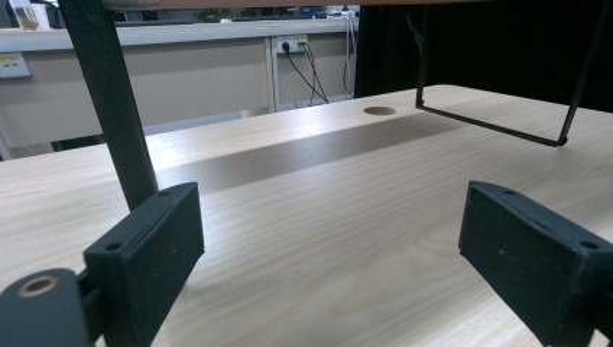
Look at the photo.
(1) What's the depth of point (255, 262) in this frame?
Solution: 24.8 centimetres
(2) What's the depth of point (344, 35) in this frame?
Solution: 141.4 centimetres
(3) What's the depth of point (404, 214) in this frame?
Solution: 30.5 centimetres
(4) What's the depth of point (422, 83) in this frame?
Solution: 64.4 centimetres
